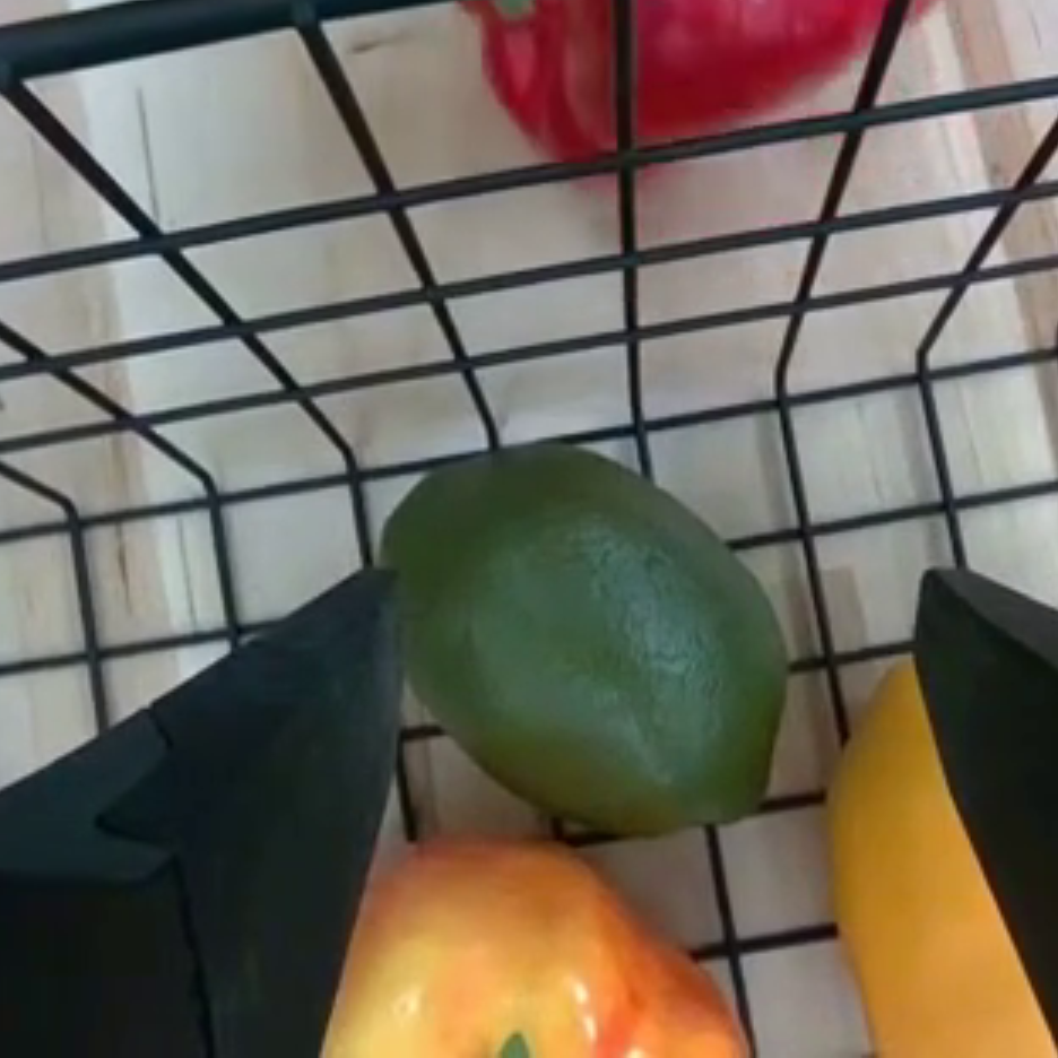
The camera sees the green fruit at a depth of 6.5 inches.
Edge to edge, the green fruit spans 2.0 inches.
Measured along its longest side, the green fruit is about 2.9 inches.
